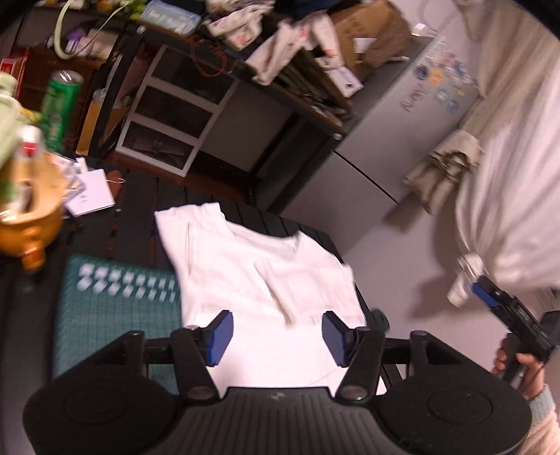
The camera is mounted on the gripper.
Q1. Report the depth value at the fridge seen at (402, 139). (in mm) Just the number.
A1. 1007

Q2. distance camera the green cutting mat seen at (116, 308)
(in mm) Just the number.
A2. 236

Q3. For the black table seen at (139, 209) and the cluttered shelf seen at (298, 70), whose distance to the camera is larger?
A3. cluttered shelf

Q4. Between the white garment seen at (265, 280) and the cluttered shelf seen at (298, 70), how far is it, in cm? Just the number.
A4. 83.9

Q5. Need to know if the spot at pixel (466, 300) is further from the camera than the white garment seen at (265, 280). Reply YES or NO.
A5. YES

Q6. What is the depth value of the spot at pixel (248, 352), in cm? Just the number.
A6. 29.7

